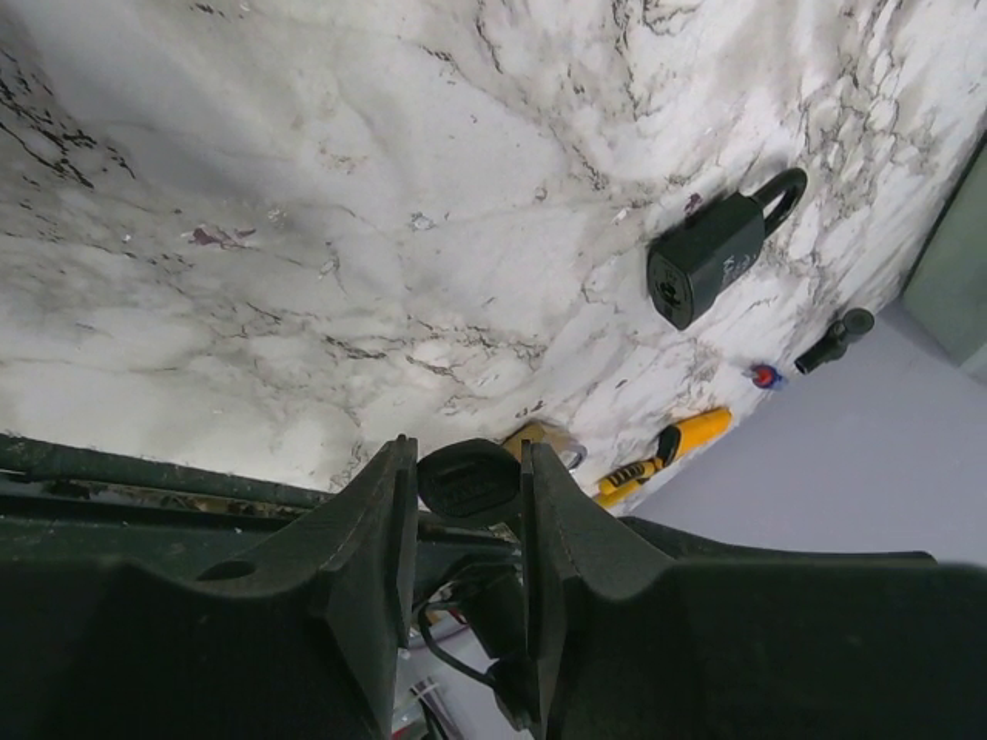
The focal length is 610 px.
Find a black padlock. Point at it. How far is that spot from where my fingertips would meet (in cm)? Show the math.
Where the fingertips would meet: pixel (471, 454), depth ~ 14.9 cm
Black padlock: pixel (694, 261), depth ~ 26.2 cm
Ahead = object depth - fingertip depth = 26.2 - 14.9 = 11.3 cm
Right of the fingertips ~ 9.2 cm
Down from the fingertips ~ -6.9 cm
Straight-line distance = sqrt(ahead**2 + right**2 + down**2) = sqrt(11.3**2 + 9.2**2 + (-6.9)**2) = 16.1 cm
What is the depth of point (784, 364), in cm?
66.5
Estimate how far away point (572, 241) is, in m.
0.235
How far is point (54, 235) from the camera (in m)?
0.122
